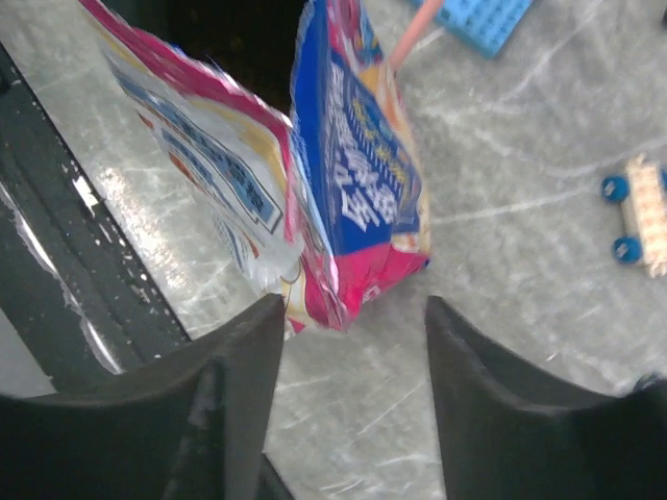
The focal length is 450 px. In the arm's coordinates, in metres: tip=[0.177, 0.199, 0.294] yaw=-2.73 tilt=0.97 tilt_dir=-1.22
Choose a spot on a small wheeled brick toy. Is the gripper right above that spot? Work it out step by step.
Small wheeled brick toy: pixel (642, 218)
Spot straight below the gripper: (338, 296)
Offset right in the picture ~ 0.299 m
Offset up in the picture ~ 0.077 m
Picture right, in the arm's axes = (cos(yaw), sin(yaw)) = (cos(-2.73), sin(-2.73)) = (-0.916, -0.400)
Picture up, in the arm's axes = (-sin(yaw), cos(yaw)) = (0.400, -0.916)
Move = offset right * picture right + offset up * picture up = 0.299 * (-0.916, -0.400) + 0.077 * (0.400, -0.916) = (-0.243, -0.190) m
New position = tip + move = (0.177, 0.199) + (-0.243, -0.190) = (-0.066, 0.009) m
Length of the move = sqrt((-0.243)**2 + (-0.190)**2) = 0.308 m
Lined up (within 0.02 m)? 0.308 >= 0.02, so no
